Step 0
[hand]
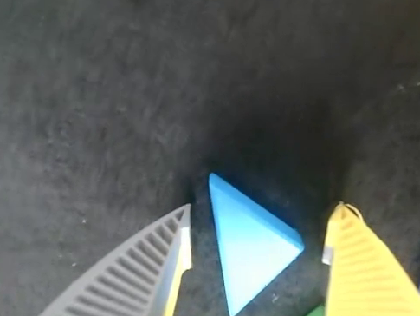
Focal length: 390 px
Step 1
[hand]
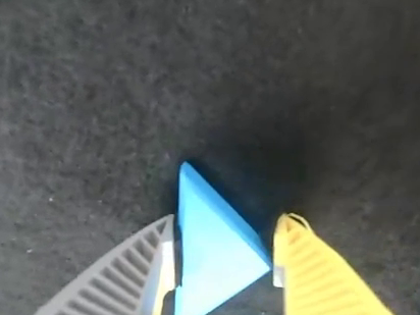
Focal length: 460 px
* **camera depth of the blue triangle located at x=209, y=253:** 10.5 cm
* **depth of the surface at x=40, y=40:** 9.2 cm
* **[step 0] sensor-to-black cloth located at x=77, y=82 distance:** 9.5 cm
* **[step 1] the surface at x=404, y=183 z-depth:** 10.4 cm
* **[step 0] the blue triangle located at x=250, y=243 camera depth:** 10.4 cm
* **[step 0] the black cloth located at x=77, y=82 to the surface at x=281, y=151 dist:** 5.3 cm
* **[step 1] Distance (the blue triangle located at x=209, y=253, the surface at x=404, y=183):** 4.7 cm
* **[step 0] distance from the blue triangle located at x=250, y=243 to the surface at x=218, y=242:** 0.9 cm
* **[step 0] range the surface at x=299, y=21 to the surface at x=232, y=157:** 3.6 cm
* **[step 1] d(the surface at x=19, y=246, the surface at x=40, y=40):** 5.1 cm
